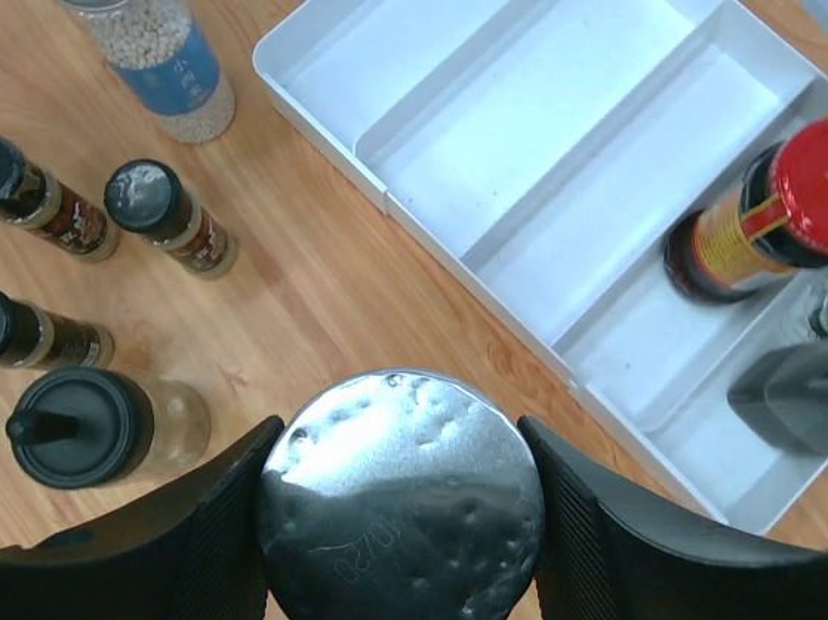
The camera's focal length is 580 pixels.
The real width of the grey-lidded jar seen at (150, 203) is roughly 3.5 cm.
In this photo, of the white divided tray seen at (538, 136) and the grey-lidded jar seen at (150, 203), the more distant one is the white divided tray.
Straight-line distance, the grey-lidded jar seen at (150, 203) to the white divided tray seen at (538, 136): 26.3 cm.
